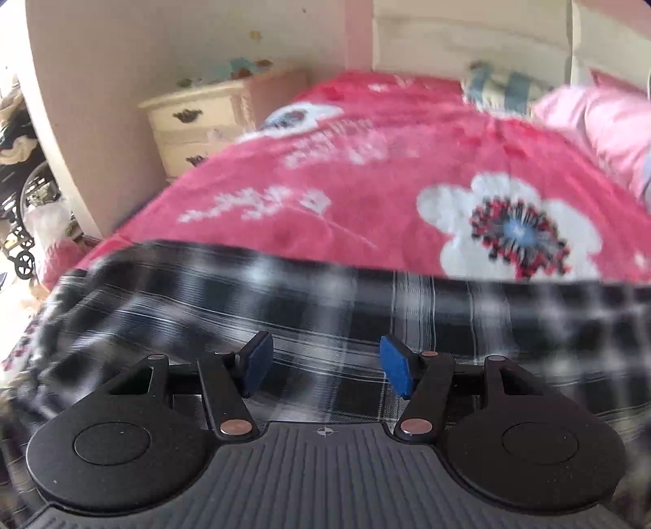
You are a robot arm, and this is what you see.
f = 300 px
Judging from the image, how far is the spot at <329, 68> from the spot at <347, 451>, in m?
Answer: Approx. 1.186 metres.
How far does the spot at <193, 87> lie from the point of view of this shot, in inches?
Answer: Approx. 32.4 inches.
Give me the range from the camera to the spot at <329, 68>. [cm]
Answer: Approx. 95.3 centimetres.
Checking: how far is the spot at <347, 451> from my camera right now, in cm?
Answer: Approx. 5.4 centimetres.
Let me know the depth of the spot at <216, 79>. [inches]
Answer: Approx. 32.4 inches.
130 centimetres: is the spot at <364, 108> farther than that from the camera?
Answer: No.
